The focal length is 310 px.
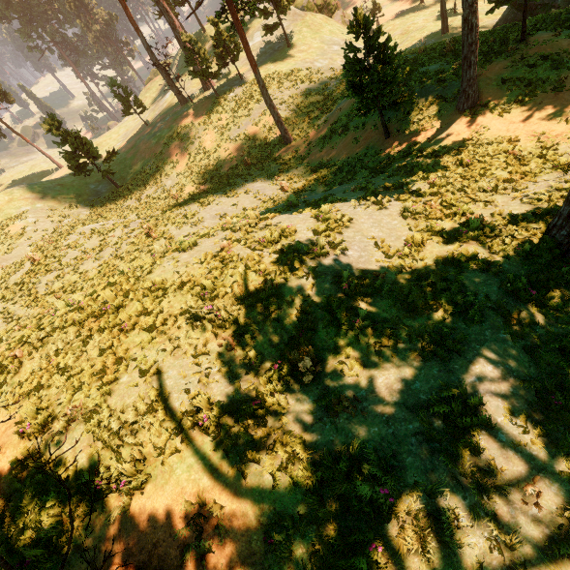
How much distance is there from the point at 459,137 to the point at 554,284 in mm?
9551

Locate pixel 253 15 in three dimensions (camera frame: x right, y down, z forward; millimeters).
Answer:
(-2389, -19837, 22330)

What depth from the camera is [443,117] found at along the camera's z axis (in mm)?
15645

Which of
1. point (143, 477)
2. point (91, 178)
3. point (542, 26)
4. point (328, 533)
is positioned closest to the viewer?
point (328, 533)

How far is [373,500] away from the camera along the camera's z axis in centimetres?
414

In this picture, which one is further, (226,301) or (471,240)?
(471,240)

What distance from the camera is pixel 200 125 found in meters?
32.3

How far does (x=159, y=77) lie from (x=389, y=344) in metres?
72.3

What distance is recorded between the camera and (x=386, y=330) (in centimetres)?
650

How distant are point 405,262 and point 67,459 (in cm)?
830

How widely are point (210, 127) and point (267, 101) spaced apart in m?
9.83

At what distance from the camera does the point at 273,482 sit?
4646mm

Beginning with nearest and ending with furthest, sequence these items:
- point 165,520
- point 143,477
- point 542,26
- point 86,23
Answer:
point 165,520 < point 143,477 < point 542,26 < point 86,23

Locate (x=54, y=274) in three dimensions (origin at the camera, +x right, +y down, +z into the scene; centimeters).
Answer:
(-1308, -62, 1713)

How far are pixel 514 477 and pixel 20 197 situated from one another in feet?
141

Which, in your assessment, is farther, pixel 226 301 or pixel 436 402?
pixel 226 301

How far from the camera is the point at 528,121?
1285 centimetres

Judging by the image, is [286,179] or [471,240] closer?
[471,240]

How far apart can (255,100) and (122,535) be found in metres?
34.9

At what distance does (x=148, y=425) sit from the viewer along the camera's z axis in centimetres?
573

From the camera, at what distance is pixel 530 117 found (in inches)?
509

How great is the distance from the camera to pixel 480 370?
18.7 feet

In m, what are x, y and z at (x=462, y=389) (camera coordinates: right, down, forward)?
(2.89, 1.71, 5.21)
